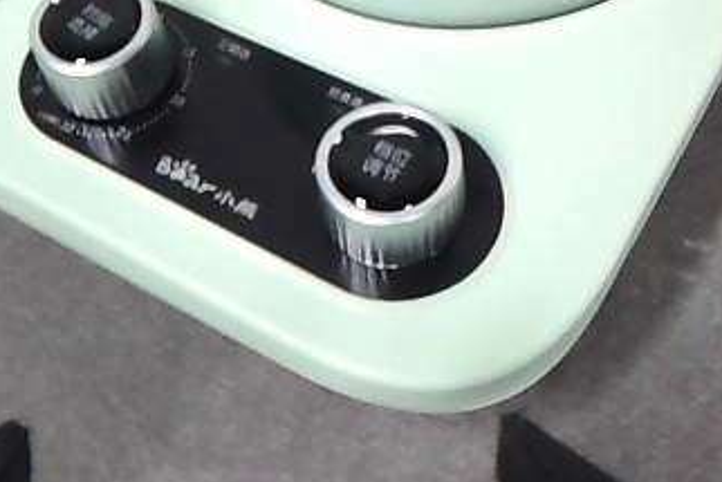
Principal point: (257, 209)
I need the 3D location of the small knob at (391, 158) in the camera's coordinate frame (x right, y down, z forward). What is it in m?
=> [0.029, -0.011, 0.223]
